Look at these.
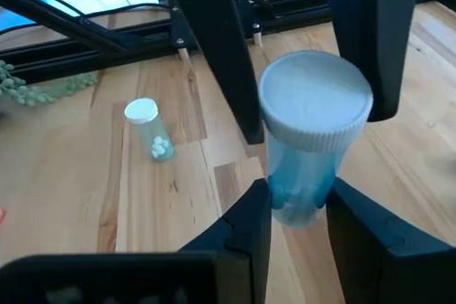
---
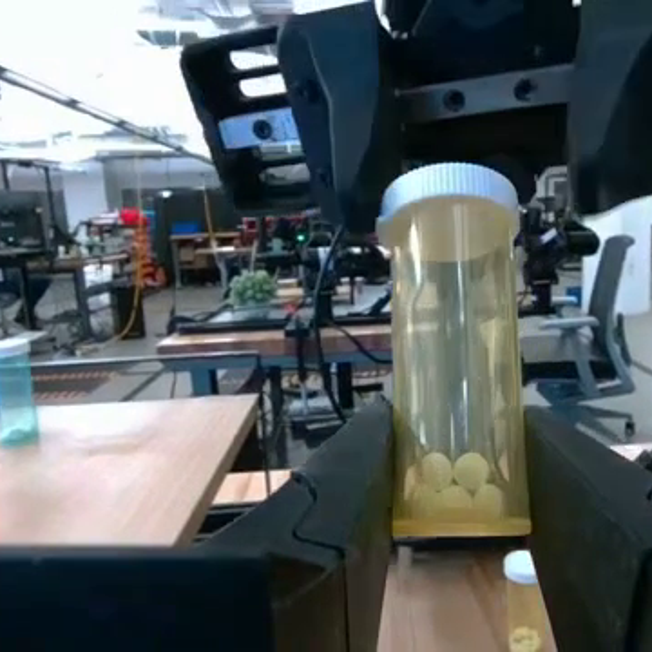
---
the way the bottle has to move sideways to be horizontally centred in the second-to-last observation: right.
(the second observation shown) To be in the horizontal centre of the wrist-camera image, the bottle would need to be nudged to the left.
